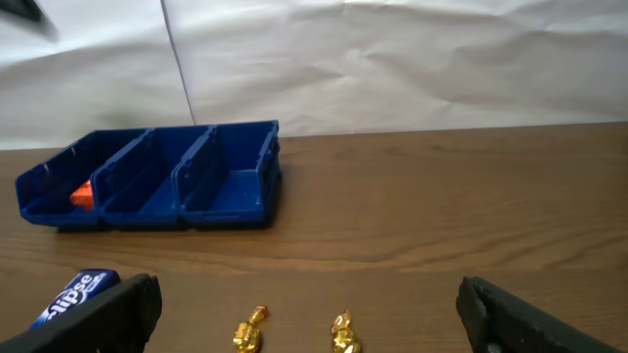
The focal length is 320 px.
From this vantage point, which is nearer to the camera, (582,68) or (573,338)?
(573,338)

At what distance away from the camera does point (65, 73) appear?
0.57 metres

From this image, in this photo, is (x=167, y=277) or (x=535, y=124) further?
(x=535, y=124)

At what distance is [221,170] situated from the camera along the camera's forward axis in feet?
1.55

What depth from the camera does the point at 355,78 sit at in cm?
53.7

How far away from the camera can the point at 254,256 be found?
349 mm

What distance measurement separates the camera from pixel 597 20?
0.49 metres

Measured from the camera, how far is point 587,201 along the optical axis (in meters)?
0.39

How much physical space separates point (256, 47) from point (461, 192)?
382 mm

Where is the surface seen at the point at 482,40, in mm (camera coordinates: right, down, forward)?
(272, -223, 511)

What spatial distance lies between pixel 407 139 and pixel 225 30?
357 millimetres

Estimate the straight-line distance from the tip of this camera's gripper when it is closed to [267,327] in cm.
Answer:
20.3

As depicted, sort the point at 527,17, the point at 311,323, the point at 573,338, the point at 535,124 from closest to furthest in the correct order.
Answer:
the point at 573,338 → the point at 311,323 → the point at 527,17 → the point at 535,124

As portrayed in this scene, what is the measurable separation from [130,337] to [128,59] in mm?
593

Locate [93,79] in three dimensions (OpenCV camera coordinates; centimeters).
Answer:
(-39.4, -18.0, 57.5)

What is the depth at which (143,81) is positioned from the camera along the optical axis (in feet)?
1.86

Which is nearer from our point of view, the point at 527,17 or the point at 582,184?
the point at 582,184

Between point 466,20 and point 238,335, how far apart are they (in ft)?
1.75

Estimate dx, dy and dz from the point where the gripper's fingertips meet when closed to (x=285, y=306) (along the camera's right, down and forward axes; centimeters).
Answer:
(-2.5, 8.5, 19.2)

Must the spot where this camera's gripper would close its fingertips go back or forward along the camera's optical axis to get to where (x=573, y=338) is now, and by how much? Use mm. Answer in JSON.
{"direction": "back", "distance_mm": 37}

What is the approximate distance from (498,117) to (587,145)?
0.14 metres

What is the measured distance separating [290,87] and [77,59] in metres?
0.38

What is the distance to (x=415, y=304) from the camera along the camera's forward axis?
11.17 inches

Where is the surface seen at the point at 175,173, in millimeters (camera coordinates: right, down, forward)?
(-153, -7, 358)

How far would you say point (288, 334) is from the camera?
267 mm

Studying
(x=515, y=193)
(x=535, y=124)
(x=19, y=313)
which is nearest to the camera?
(x=19, y=313)

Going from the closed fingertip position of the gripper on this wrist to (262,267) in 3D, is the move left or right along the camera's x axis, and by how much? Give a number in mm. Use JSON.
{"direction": "left", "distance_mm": 52}
